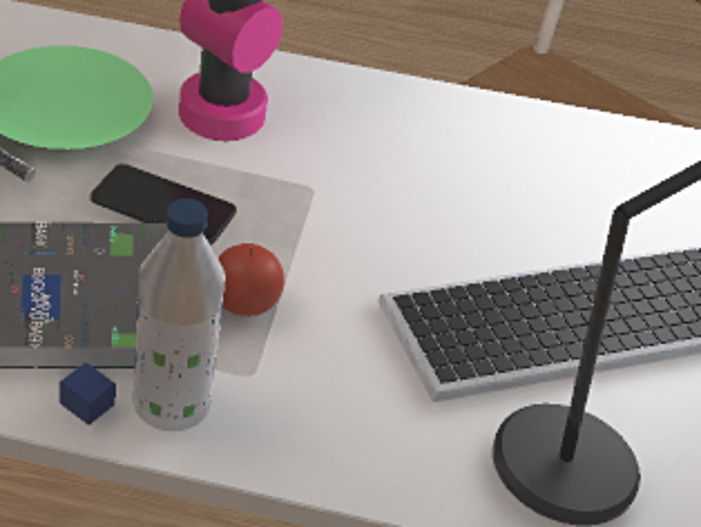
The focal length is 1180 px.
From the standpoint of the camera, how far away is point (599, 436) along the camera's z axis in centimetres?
104.8

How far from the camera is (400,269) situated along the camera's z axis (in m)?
1.194

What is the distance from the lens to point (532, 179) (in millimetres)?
1337

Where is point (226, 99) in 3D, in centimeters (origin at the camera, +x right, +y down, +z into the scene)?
(-13.6, -18.0, 128.8)

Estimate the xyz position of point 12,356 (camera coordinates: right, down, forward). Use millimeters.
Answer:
(-296, 82, 1007)

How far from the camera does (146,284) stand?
0.899 meters

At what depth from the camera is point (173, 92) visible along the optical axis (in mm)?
1359

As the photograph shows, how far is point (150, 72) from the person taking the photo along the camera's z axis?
1383 mm

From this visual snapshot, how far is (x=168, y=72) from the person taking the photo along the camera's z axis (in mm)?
1388

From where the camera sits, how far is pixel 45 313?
1032 millimetres

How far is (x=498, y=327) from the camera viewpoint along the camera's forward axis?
1130mm
